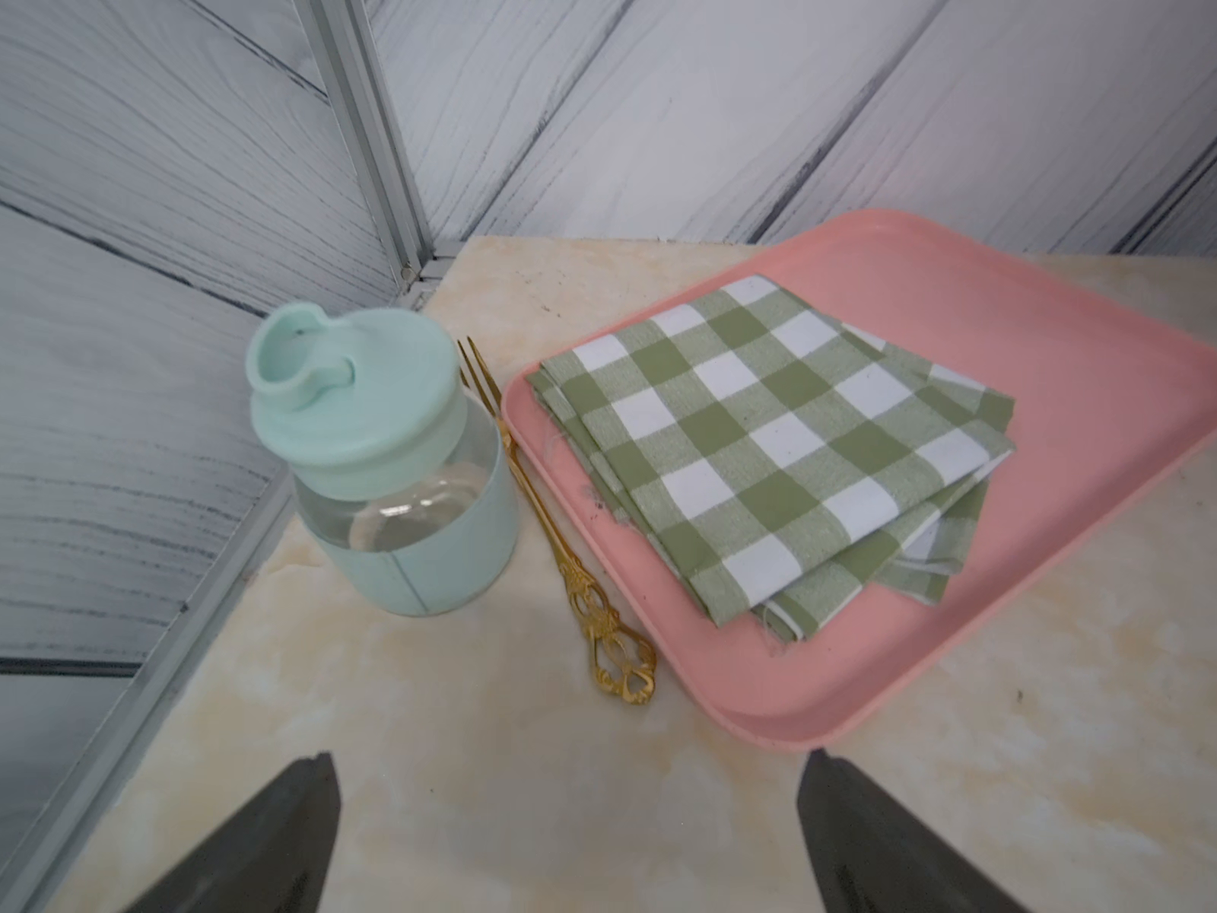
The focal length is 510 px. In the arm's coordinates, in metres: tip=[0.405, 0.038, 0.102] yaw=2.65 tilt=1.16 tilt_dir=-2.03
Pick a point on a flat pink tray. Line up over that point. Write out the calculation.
Flat pink tray: pixel (1071, 380)
Going straight down, the gripper lands at: (579, 845)
Error right in the image ~ 0.249 m
Error up in the image ~ 0.177 m
Image right, in the arm's axes = (cos(yaw), sin(yaw)) = (cos(2.65), sin(2.65)) = (-0.882, 0.472)
Image up, in the arm's axes = (-sin(yaw), cos(yaw)) = (-0.472, -0.882)
Move = error right * image right + error up * image up = 0.249 * (-0.882, 0.472) + 0.177 * (-0.472, -0.882) = (-0.303, -0.039) m
Target = tip + move = (0.405, 0.038) + (-0.303, -0.039) = (0.102, -0.001) m
Distance to move = sqrt((-0.303)**2 + (-0.039)**2) = 0.305 m
Lined up to begin with (within 0.02 m)? 0.305 >= 0.02, so no
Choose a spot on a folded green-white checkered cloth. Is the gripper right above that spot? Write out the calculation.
Folded green-white checkered cloth: pixel (776, 444)
Going straight down, the gripper lands at: (579, 845)
Error right in the image ~ 0.096 m
Error up in the image ~ 0.139 m
Image right, in the arm's axes = (cos(yaw), sin(yaw)) = (cos(2.65), sin(2.65)) = (-0.882, 0.472)
Image up, in the arm's axes = (-sin(yaw), cos(yaw)) = (-0.472, -0.882)
Move = error right * image right + error up * image up = 0.096 * (-0.882, 0.472) + 0.139 * (-0.472, -0.882) = (-0.150, -0.077) m
Target = tip + move = (0.405, 0.038) + (-0.150, -0.077) = (0.255, -0.039) m
Distance to move = sqrt((-0.150)**2 + (-0.077)**2) = 0.169 m
Lined up (within 0.02 m)? 0.169 >= 0.02, so no
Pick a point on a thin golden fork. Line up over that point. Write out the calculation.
Thin golden fork: pixel (584, 599)
Going straight down, the gripper lands at: (579, 845)
Error right in the image ~ 0.005 m
Error up in the image ~ 0.078 m
Image right, in the arm's axes = (cos(yaw), sin(yaw)) = (cos(2.65), sin(2.65)) = (-0.882, 0.472)
Image up, in the arm's axes = (-sin(yaw), cos(yaw)) = (-0.472, -0.882)
Move = error right * image right + error up * image up = 0.005 * (-0.882, 0.472) + 0.078 * (-0.472, -0.882) = (-0.041, -0.066) m
Target = tip + move = (0.405, 0.038) + (-0.041, -0.066) = (0.364, -0.028) m
Distance to move = sqrt((-0.041)**2 + (-0.066)**2) = 0.078 m
Lined up to begin with (within 0.02 m)? 0.078 >= 0.02, so no
